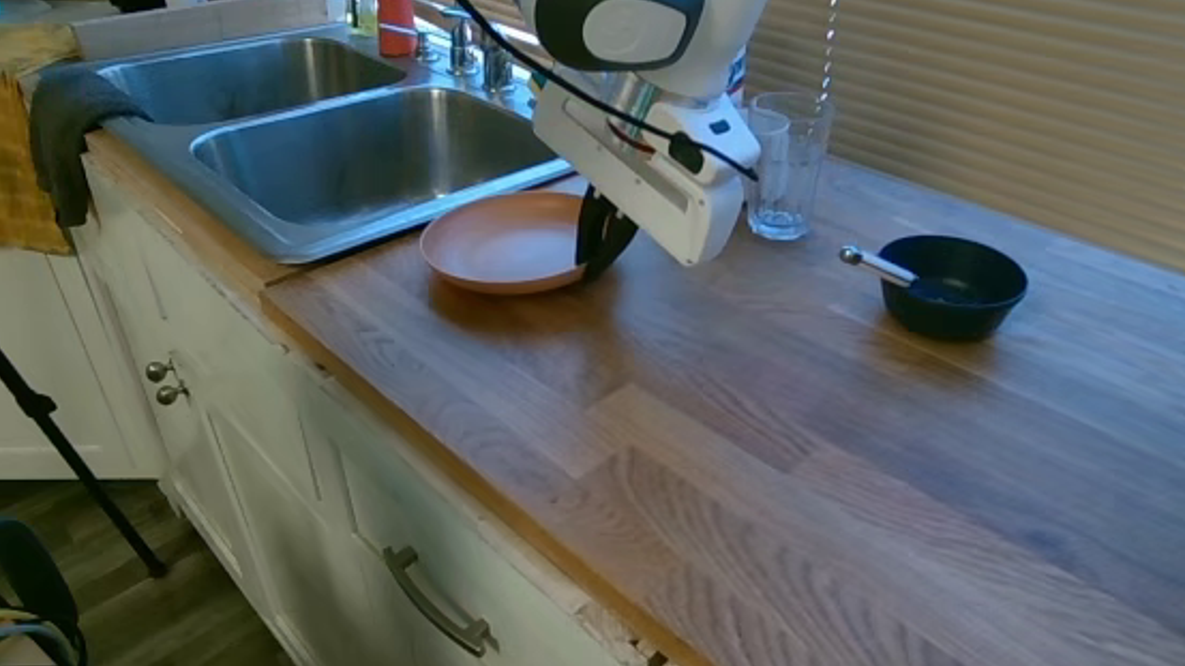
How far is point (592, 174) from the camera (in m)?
0.687
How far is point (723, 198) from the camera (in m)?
0.615
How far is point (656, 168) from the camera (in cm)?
64.4
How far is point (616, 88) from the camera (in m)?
0.609
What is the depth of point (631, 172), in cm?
65.9
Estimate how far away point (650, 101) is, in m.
0.594
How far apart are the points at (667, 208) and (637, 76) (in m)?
0.106
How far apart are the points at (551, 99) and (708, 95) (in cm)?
15.3
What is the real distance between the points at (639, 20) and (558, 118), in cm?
19.3
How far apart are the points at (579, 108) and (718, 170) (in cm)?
14.8
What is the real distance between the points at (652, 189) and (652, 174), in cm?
1.1
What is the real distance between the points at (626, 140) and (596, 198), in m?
0.082
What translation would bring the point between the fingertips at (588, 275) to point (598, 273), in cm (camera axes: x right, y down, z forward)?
1.0, -0.1, -1.5
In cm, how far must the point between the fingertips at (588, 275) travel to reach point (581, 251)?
2.9
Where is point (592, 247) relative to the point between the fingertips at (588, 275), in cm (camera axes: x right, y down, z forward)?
0.5, -2.3, -2.9
